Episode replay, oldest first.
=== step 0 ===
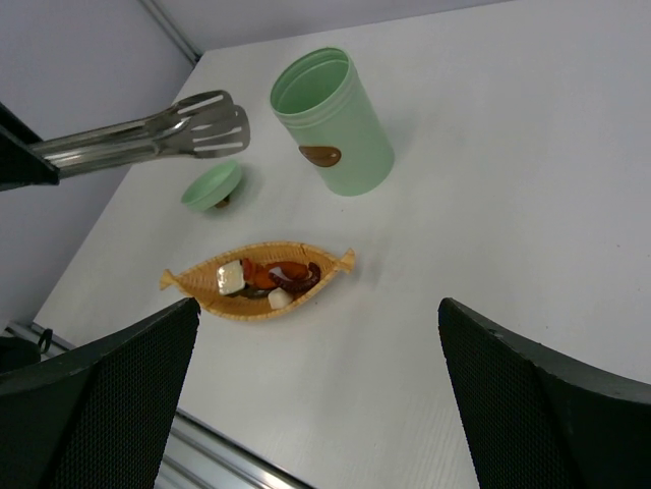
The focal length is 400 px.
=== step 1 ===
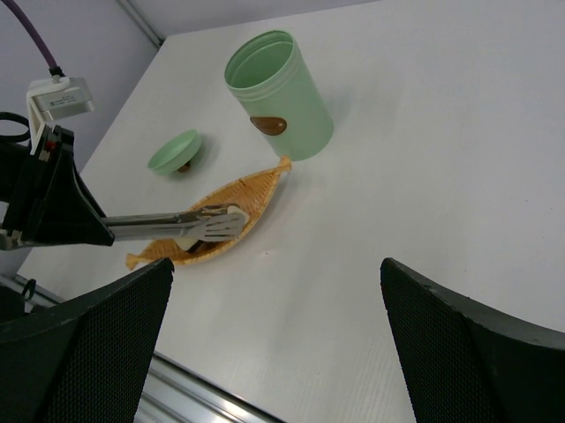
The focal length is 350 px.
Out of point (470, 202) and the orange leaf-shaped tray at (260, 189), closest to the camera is point (470, 202).
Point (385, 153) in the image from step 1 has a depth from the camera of 19 inches.
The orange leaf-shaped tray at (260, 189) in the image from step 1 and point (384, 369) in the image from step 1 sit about 11 inches from each other.
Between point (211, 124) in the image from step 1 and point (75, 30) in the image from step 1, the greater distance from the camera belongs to point (75, 30) in the image from step 1.
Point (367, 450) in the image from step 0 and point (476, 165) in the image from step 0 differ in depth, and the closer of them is point (367, 450) in the image from step 0.
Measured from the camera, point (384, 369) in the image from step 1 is 14 inches away.
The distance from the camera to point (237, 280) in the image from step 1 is 19 inches.
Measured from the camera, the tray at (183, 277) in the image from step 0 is 22 inches away.
